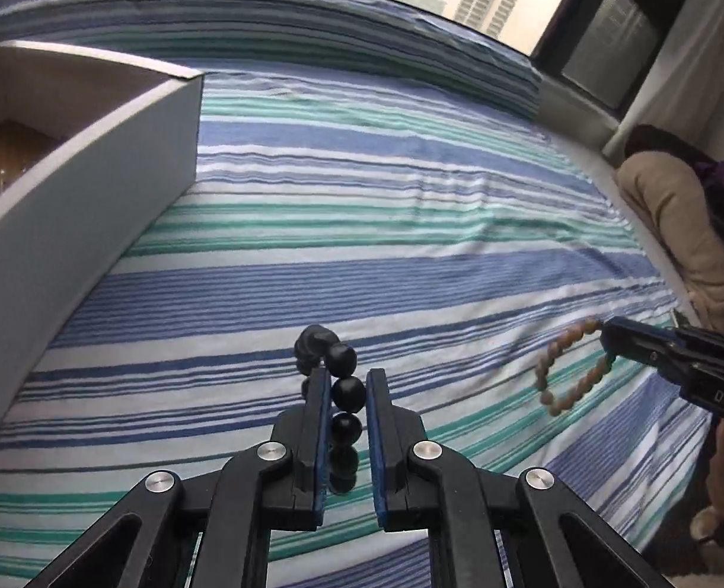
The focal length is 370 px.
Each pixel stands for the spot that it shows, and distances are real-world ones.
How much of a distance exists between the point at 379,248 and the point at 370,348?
9.3 cm

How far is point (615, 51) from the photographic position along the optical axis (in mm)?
793

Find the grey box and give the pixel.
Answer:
(51,226)

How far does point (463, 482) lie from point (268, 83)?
491mm

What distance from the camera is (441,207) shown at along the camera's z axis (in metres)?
0.363

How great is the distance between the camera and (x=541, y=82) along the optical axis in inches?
27.08

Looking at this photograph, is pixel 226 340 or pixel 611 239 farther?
pixel 611 239

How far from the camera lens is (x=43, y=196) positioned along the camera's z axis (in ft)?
0.377

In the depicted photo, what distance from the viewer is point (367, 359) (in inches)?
9.14

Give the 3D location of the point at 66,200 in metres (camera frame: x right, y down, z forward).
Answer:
(-0.145, -0.046, 0.133)

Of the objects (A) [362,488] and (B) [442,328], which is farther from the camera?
(B) [442,328]

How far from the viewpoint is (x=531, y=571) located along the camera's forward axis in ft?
0.155

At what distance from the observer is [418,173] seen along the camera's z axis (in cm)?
38.9

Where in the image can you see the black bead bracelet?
[342,368]

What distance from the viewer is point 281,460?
72 millimetres

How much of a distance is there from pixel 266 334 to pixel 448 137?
40.8cm

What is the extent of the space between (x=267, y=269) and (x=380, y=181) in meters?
0.168

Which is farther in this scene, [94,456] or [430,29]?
[430,29]

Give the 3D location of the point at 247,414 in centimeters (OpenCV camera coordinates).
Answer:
(-6.2, 6.6, 18.5)
